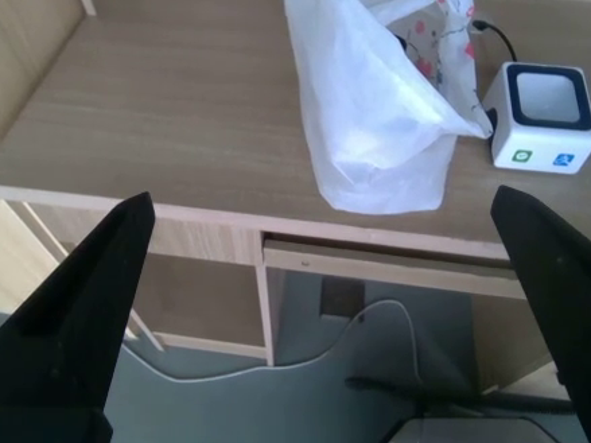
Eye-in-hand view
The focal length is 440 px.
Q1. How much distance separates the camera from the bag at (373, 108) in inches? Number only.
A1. 13.9

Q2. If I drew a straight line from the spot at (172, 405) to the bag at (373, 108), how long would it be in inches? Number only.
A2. 34.7

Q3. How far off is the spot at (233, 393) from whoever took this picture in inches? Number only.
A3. 39.8

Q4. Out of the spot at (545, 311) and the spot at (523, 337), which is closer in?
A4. spot at (545, 311)

